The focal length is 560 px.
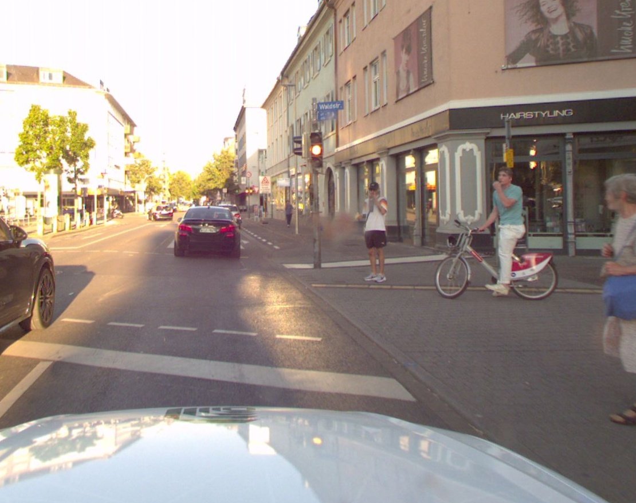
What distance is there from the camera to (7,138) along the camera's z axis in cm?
6110

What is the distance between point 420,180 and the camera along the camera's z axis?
1785 centimetres

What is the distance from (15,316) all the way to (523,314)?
20.2 ft

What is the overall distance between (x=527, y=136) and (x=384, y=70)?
22.6 feet

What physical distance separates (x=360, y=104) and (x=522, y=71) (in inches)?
356

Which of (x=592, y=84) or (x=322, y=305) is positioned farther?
(x=592, y=84)

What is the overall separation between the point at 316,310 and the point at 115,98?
74.5m

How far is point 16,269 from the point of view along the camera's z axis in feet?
17.4

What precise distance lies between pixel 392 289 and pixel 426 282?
1075 mm

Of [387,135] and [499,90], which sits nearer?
[499,90]

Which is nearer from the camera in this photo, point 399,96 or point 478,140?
point 478,140

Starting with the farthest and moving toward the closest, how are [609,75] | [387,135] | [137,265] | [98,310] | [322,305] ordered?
1. [387,135]
2. [609,75]
3. [137,265]
4. [322,305]
5. [98,310]

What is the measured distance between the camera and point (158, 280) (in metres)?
10.5

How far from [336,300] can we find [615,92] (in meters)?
9.89

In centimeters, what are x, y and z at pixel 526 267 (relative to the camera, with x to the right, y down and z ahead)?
(288, 19, 893)

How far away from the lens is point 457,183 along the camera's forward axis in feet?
50.2

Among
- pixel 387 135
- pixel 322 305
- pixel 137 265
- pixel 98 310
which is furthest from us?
pixel 387 135

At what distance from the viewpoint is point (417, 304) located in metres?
8.46

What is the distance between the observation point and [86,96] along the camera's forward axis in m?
66.7

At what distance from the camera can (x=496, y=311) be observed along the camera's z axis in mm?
8039

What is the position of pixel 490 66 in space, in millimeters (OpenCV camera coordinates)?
(4199, -4677, 15003)

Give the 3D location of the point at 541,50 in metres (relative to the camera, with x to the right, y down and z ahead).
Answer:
(5.31, -4.93, 14.76)

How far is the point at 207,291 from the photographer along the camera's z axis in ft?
29.8
